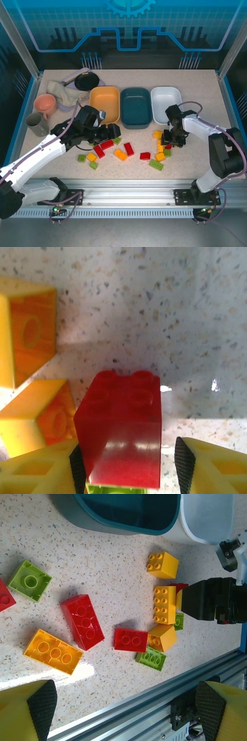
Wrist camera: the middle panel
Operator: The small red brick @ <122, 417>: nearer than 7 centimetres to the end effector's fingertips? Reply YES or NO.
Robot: YES
